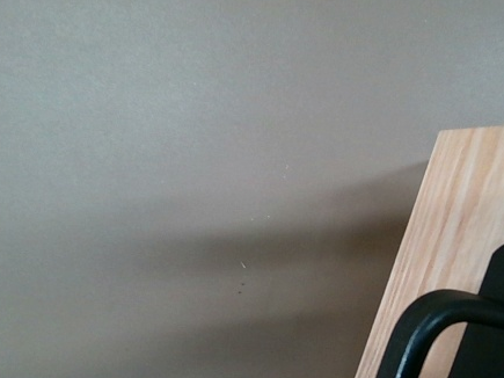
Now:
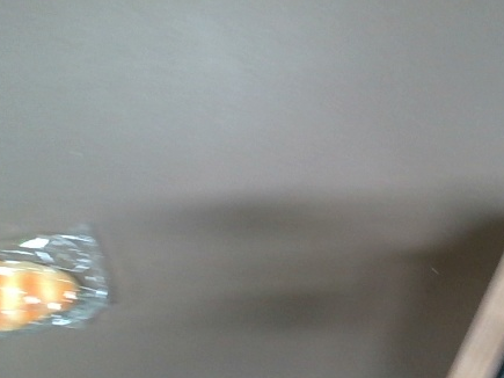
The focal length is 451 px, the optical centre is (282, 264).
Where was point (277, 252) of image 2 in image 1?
[41, 259]
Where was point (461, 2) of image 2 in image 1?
out of view
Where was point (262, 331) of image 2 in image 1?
[36, 360]
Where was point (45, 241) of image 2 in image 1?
out of view
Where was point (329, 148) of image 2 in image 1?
[90, 126]
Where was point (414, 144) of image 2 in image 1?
[199, 119]
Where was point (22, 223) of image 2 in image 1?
out of view
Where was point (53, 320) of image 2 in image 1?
out of view
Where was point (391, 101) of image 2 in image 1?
[161, 66]
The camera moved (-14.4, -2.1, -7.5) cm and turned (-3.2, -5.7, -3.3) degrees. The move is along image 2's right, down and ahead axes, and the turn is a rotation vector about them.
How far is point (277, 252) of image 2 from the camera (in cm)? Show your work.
Match in image 1: (41, 259)
Lens distortion: small
With the camera's turn undone = (41, 259) rotated by (3.2, 5.7, 3.3) degrees = (97, 223)
Shift in x = 97 − 277 = -180 px
Pixels from centre = 97 − 282 = -185 px
Depth = (focal length × move right − pixels from centre × move ahead) ÷ shift = (451 × (-14.4) − (-185) × (-7.5)) ÷ (-180) = (-6494.4 − 1387.5) ÷ (-180) = -7881.9 ÷ (-180) = 43.8 cm
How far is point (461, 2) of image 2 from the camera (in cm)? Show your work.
Match in image 1: out of view, so can't triangulate
Depth ≈ 38.4 cm
